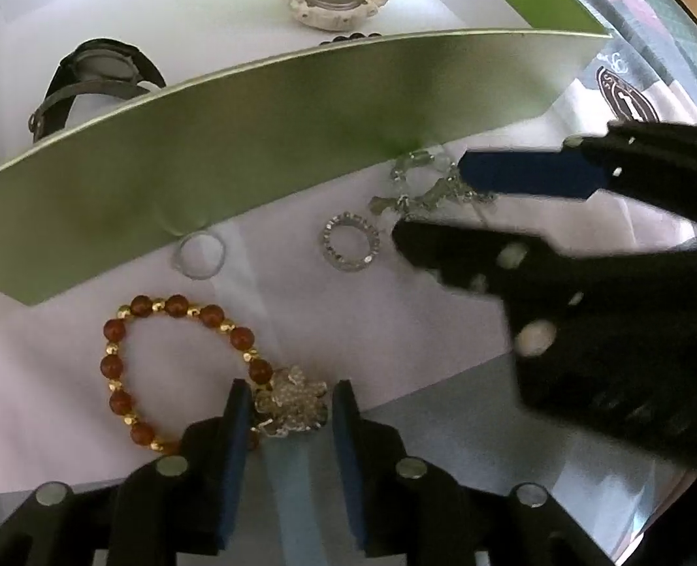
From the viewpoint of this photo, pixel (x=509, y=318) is 8.3 cm away.
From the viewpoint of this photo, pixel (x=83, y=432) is 10.4 cm away.
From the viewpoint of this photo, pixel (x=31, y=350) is 10.5 cm away.
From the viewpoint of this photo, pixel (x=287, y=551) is 10.8 cm away.
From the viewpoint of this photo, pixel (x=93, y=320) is 11.5 cm away.
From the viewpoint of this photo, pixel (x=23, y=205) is 6.9 cm away.
